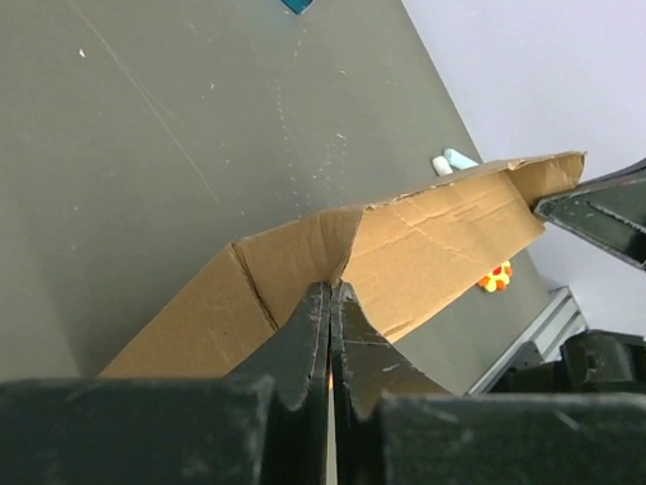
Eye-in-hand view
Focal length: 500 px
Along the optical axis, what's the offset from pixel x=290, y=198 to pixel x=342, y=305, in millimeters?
-339 millimeters

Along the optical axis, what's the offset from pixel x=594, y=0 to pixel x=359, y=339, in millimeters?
-587 millimeters

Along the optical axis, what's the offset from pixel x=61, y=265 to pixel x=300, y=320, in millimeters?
-195 millimeters

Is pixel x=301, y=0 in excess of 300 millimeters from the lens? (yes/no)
yes

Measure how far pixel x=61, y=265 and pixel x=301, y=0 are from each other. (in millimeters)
423 millimeters

